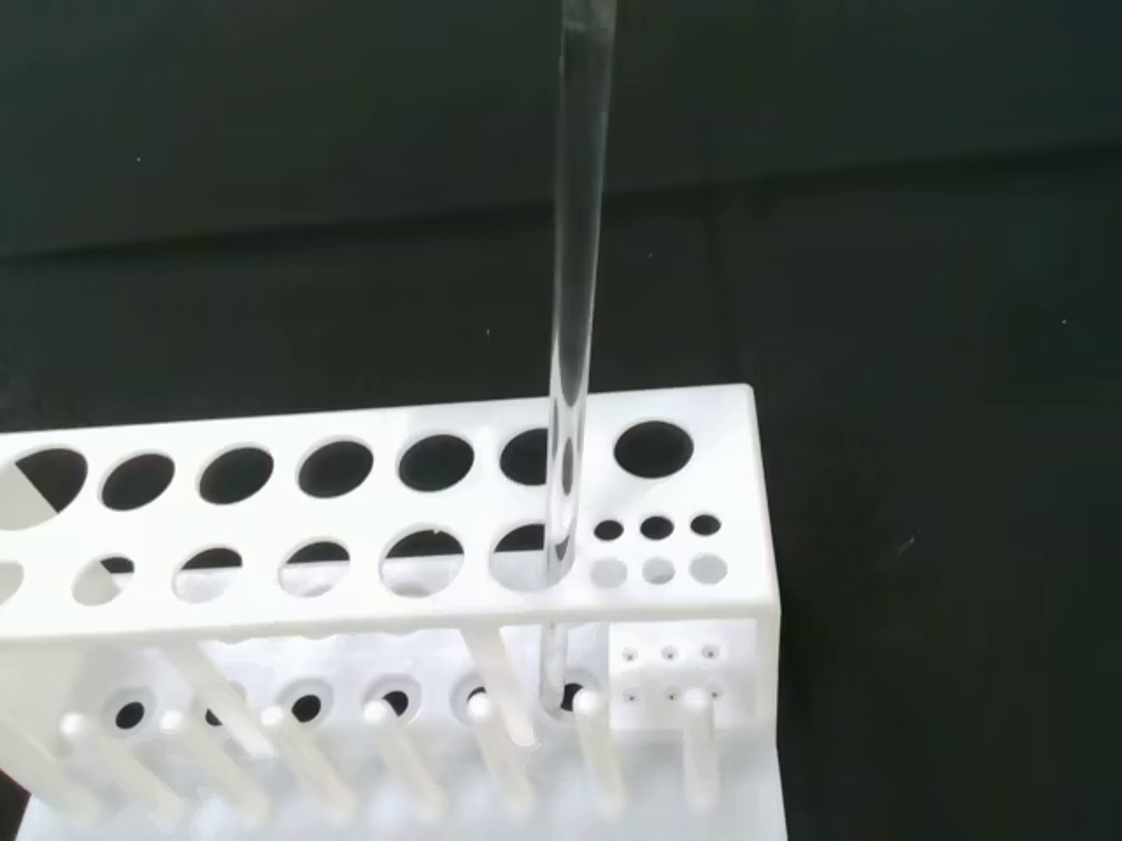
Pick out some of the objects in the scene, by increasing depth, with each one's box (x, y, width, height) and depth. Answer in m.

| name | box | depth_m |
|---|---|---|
| clear glass rod | [540, 0, 77, 711] | 0.161 |
| white plastic test tube rack | [0, 385, 785, 456] | 0.268 |

